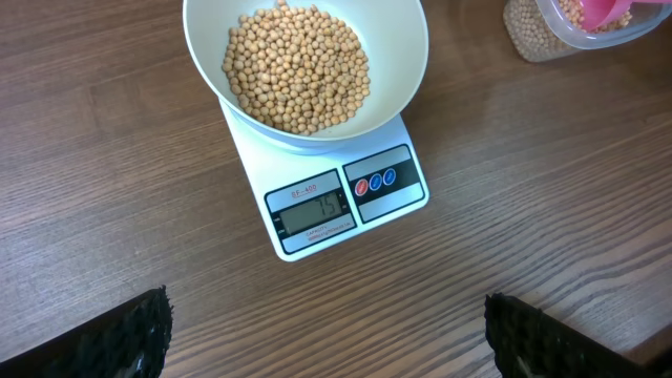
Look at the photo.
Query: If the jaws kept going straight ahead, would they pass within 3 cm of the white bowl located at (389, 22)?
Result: no
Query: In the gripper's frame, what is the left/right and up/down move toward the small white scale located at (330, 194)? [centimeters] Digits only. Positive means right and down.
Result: -0.6, 6.4
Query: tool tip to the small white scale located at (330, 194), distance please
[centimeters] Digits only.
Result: 20.7
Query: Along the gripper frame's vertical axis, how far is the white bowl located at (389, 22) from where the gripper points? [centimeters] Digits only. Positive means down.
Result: -7.3
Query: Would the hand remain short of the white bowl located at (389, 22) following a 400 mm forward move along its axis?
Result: no
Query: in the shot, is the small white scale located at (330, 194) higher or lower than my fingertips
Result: higher
